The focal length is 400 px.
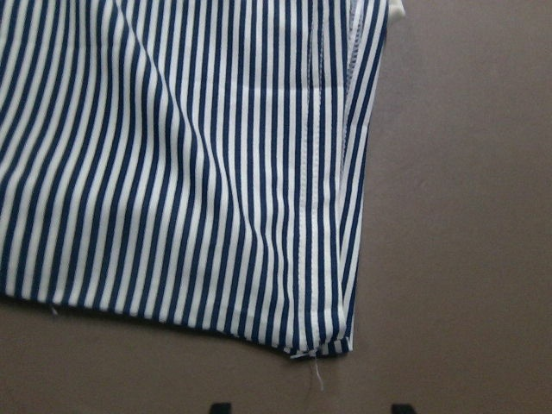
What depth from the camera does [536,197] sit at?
0.249m

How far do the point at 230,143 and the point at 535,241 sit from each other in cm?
19.3

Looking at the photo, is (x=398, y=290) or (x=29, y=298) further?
(x=398, y=290)

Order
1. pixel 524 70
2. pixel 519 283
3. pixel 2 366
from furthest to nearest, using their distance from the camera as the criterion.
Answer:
pixel 524 70
pixel 519 283
pixel 2 366

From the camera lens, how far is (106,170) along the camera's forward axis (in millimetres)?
211

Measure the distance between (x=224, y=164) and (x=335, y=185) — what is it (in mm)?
63

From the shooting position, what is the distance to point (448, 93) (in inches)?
10.21

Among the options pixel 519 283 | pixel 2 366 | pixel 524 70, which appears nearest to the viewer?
pixel 2 366

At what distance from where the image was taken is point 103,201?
0.206 m

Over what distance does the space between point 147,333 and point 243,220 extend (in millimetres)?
74

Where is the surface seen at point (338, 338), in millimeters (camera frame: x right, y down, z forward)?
(32, 68, 205)

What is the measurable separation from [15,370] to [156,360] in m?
0.064

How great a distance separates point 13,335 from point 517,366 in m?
0.263

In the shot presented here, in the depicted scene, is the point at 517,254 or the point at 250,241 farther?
the point at 517,254

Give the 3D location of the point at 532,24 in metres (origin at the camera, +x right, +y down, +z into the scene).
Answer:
(0.183, -0.130, 0.284)

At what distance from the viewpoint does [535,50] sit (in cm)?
27.8

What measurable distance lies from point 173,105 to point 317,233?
10.7 cm

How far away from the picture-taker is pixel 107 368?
0.191 metres

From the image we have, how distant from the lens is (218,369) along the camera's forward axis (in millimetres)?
197

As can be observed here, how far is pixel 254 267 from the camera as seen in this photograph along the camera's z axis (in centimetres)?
20.8

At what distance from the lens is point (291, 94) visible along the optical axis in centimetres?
23.9

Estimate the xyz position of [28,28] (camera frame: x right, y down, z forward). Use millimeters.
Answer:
(-142, -101, 226)

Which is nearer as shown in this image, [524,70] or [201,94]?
[201,94]
